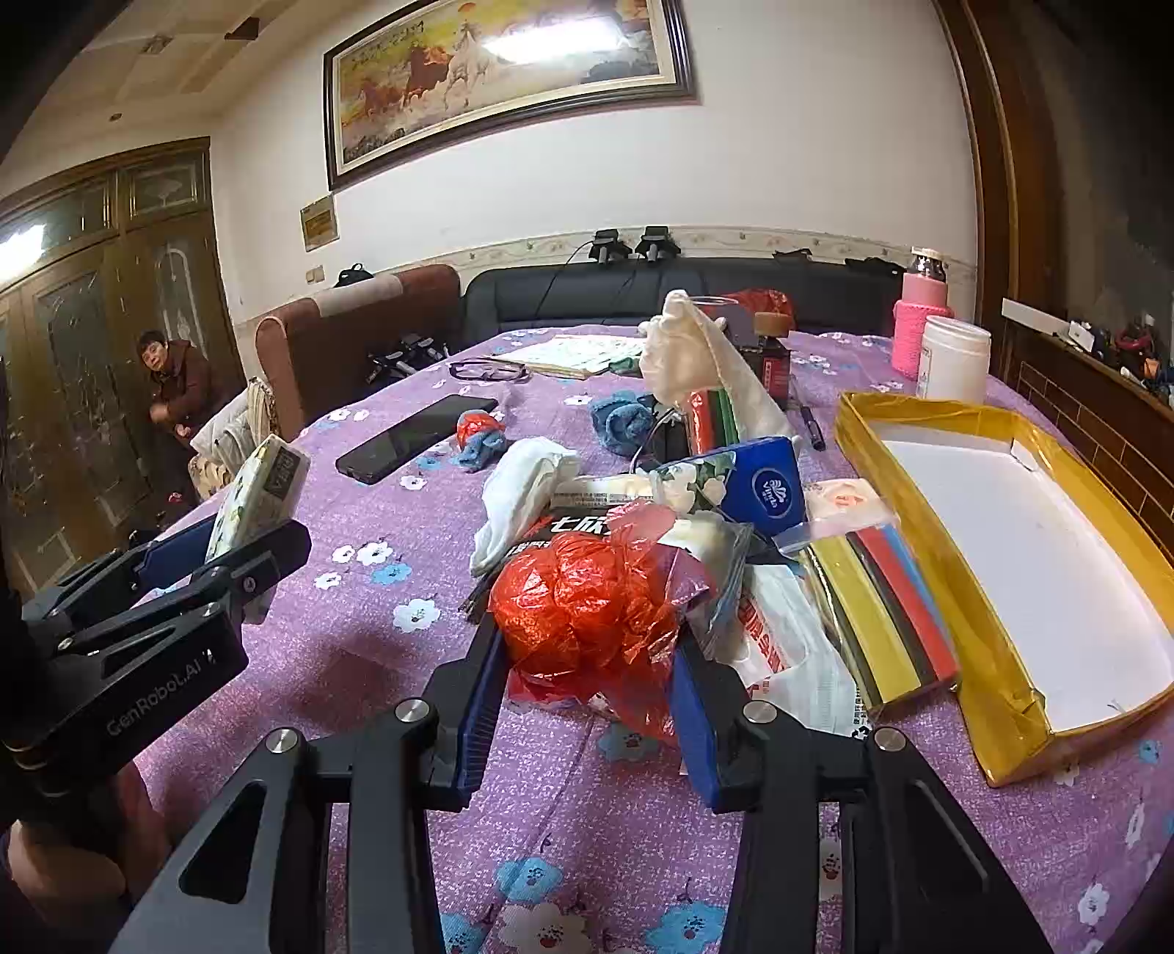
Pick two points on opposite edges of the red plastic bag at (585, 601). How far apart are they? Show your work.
Real span ≈ 4.7 cm
Edge pixels: (497, 579), (677, 625)
Apparent span = √((677 − 497)² + (625 − 579)²) = 186 px
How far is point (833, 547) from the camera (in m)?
0.176
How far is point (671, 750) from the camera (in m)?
0.142
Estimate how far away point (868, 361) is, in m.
0.523
